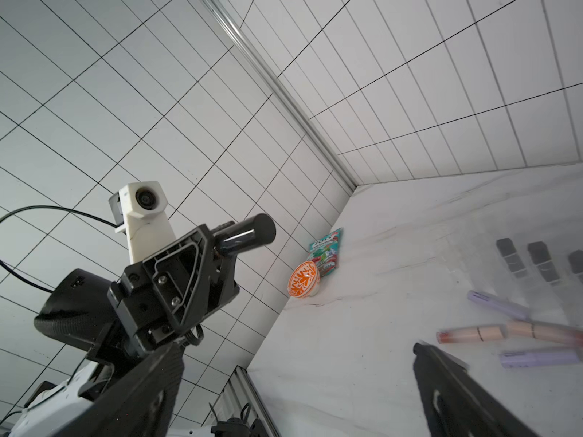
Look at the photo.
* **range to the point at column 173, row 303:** 7 inches.
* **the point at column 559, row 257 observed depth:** 15 inches.
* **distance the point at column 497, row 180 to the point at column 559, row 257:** 8 inches.
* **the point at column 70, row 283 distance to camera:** 9 inches.
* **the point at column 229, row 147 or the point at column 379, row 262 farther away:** The point at column 229, row 147.
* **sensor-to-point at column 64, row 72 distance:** 22 inches.
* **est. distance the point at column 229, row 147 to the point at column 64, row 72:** 15 inches.
